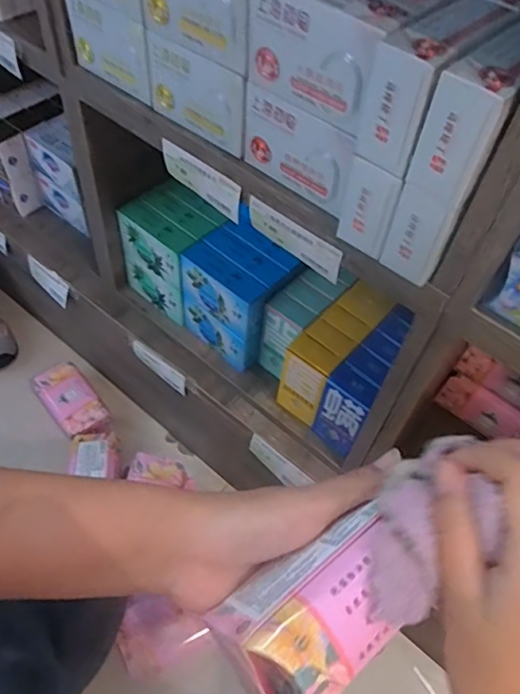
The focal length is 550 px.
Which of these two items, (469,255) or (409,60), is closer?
(409,60)

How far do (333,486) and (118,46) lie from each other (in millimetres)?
386

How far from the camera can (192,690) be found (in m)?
0.65

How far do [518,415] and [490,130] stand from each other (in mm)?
408

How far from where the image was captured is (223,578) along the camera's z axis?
10.60 inches

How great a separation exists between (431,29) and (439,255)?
0.409 ft

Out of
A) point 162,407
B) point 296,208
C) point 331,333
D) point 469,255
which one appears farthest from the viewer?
point 162,407

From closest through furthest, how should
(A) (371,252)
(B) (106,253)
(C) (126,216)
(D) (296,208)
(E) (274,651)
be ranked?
(E) (274,651), (A) (371,252), (D) (296,208), (C) (126,216), (B) (106,253)

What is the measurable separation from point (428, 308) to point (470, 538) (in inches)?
7.19

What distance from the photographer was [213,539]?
25.8cm

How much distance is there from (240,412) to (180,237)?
22.0 cm

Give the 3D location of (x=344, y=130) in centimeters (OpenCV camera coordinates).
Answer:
(5.3, -13.4, 34.0)

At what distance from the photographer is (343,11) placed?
11.69 inches

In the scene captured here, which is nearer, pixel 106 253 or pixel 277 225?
pixel 277 225

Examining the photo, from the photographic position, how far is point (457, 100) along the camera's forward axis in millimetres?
268

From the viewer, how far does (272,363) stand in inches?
26.17

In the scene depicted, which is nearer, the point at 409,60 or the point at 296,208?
the point at 409,60

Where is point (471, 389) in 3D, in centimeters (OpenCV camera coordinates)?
(24.1, 4.9, 62.6)

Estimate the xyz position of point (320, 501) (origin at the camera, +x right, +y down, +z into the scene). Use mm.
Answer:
(30, 77, 275)

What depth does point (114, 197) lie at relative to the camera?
62.9 centimetres

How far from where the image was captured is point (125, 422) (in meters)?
0.89

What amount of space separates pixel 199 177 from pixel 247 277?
0.15m

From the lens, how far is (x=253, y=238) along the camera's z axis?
626 mm
